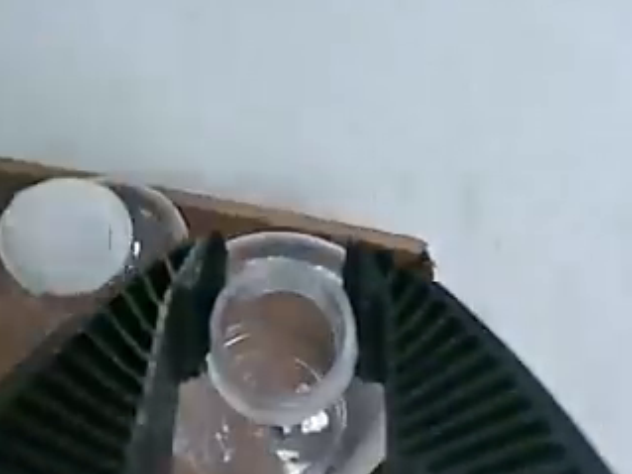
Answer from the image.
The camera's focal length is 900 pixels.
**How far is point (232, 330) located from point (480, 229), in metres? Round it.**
About 0.18 metres, straight-line.

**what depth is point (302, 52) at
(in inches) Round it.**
Point (302, 52) sits about 13 inches away.

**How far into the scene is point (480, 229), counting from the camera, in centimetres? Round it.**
It's 30 centimetres away.

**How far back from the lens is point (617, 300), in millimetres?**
Estimated at 293 millimetres.

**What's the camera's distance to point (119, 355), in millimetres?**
About 110 millimetres.

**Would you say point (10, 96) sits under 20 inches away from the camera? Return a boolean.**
true

